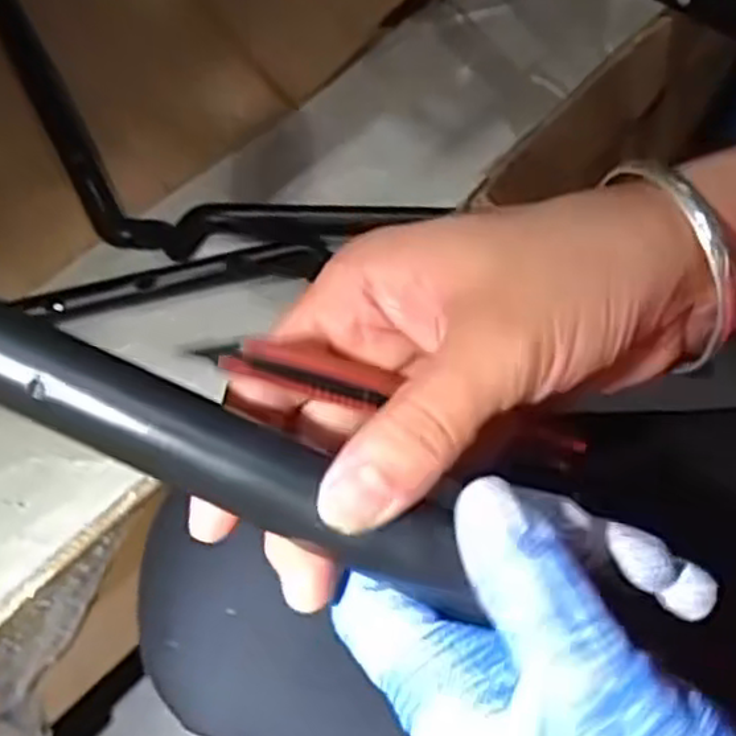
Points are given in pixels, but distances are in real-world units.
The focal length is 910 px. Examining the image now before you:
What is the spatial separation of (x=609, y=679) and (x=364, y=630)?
6.3cm

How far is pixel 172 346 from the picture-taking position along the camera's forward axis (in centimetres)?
67.1

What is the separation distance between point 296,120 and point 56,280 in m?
0.238

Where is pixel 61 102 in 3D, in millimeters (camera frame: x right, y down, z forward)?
(-238, -206, 700)

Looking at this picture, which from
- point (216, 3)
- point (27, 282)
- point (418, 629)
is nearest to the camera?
point (418, 629)

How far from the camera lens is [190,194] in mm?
727

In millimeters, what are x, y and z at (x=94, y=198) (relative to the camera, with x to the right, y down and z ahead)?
(-208, -129, 688)

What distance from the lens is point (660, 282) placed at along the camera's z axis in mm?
211

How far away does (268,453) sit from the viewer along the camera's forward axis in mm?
212

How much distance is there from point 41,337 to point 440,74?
0.661 meters

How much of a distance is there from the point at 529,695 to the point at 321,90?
0.708 metres

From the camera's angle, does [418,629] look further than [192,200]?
No

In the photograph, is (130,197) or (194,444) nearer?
(194,444)

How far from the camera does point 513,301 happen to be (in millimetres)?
202

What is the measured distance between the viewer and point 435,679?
19.7cm

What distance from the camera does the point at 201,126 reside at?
2.447ft

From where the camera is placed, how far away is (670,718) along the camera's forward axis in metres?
0.170

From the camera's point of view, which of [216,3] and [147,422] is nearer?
[147,422]

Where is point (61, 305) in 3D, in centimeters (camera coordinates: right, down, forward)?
(-22.1, -4.5, 65.0)

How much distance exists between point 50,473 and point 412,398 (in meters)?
0.475

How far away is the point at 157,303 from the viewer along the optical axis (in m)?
0.661

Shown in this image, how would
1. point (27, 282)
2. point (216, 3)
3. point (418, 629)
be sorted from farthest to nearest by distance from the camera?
point (216, 3), point (27, 282), point (418, 629)

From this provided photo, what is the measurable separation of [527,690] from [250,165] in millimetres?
621
